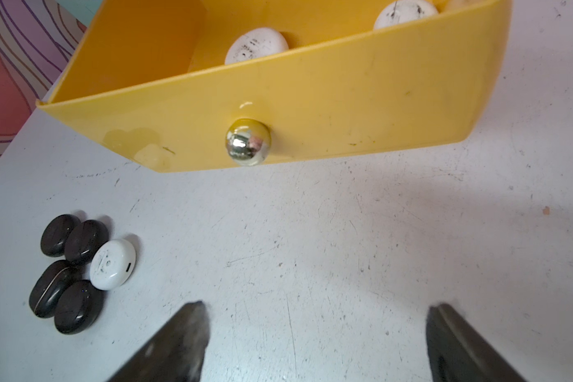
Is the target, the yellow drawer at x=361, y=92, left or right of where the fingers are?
Right
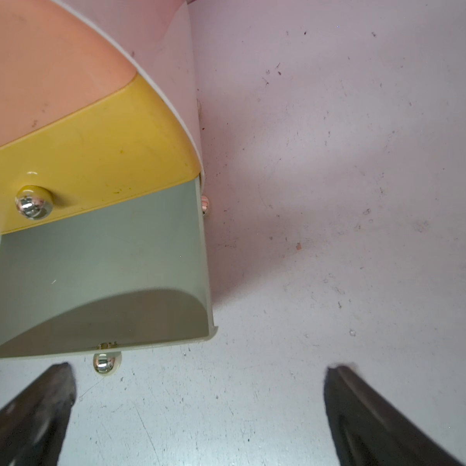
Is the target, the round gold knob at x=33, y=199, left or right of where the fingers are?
Left
